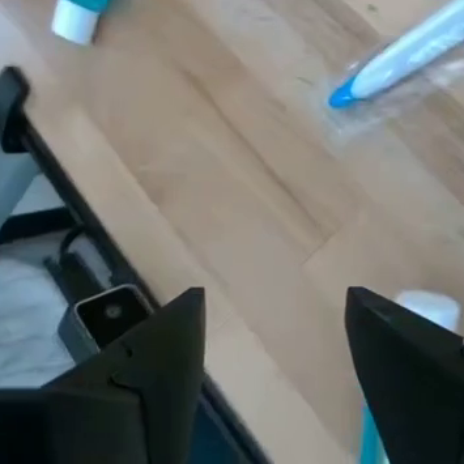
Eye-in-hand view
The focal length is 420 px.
Measured only along the gripper's pointing direction, how far away from the fingertips is the white cap seen at column 73, row 18 (centimeters)?
17.0 centimeters more.
how far do the fingers have to go forward to get to the toothbrush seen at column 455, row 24
Give it in centimeters.
About 6.2 centimeters along the axis.
I need to line up with the toothbrush. How far sideways (centimeters)?
Just about 6.4 centimeters right.
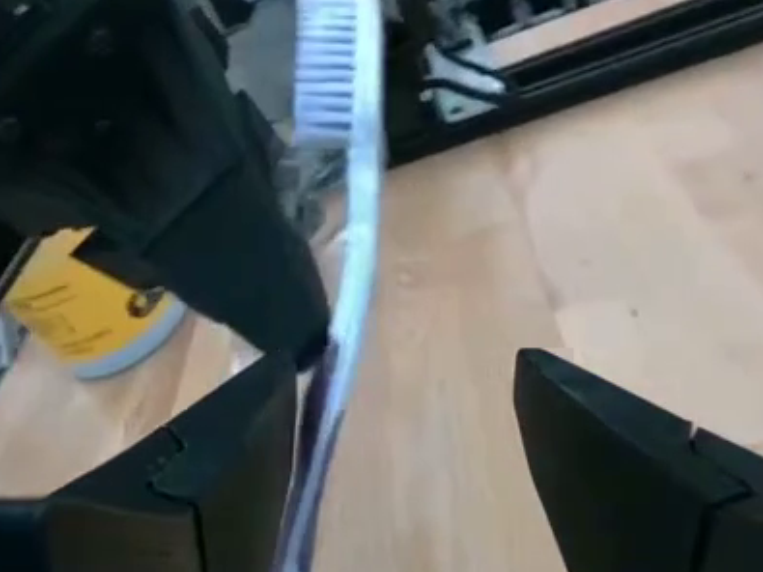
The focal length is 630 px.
Measured only along the gripper's pointing direction, how far away from the fingertips is the white toothbrush (centimeters)?
1.5 centimeters more.
I need to line up with the white toothbrush. How far sideways (centimeters)?
Just about 1.2 centimeters left.
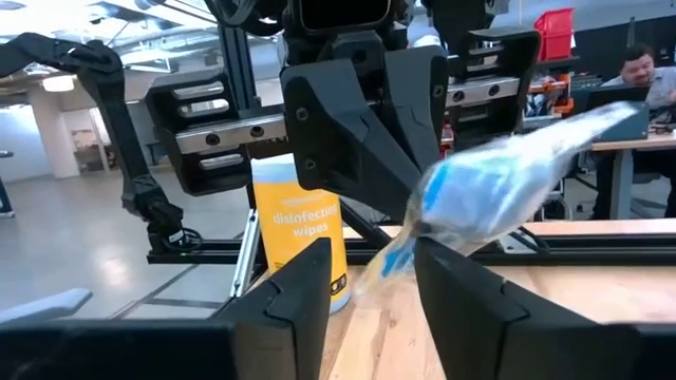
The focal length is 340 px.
I need to line up with the wrapper. How far sideways (centimeters)?
Just about 3.3 centimeters right.
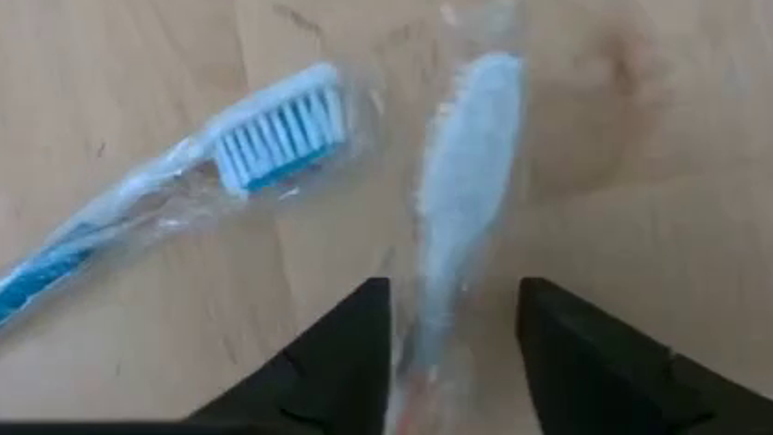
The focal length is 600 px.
I need to line up with the toothbrush seen at column 278, row 132. How far sideways (centimeters)?
Just about 3.5 centimeters left.
